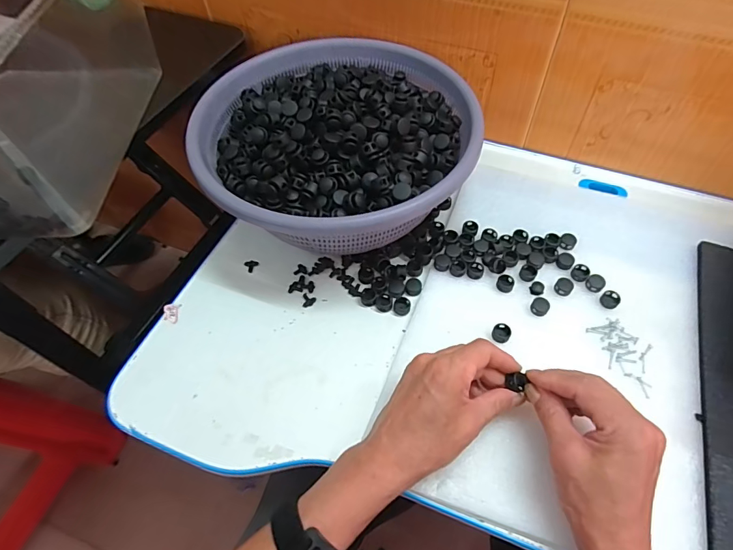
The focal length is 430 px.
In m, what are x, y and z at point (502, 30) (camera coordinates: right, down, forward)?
(0.149, -0.267, 0.462)

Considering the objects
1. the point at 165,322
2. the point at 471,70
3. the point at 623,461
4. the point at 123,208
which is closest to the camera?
the point at 623,461

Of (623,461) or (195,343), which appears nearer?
(623,461)

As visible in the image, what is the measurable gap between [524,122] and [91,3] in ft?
2.032

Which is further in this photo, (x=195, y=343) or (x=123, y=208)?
(x=123, y=208)

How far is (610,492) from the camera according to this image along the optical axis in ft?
0.876

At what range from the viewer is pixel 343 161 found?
1.328 ft

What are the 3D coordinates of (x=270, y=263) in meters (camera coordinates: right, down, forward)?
(-0.105, -0.013, 0.481)

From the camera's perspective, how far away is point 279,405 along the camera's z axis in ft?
1.282

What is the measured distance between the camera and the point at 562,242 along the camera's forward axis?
1.482 feet

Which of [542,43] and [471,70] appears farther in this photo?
[471,70]

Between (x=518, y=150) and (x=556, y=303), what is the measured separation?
0.243m

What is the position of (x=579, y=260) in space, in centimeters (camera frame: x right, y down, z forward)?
(22.4, -1.5, 43.9)

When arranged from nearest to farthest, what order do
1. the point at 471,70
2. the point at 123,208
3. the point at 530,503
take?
the point at 530,503, the point at 471,70, the point at 123,208

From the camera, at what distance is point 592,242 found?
452mm

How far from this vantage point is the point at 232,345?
0.431 metres

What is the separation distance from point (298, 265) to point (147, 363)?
0.173m

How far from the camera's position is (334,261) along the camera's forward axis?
1.554 feet

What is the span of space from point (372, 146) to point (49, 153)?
0.959ft

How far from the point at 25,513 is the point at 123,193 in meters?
0.674

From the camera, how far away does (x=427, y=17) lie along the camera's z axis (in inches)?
19.22

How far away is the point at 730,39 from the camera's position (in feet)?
1.262

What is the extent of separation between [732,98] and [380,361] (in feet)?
1.471
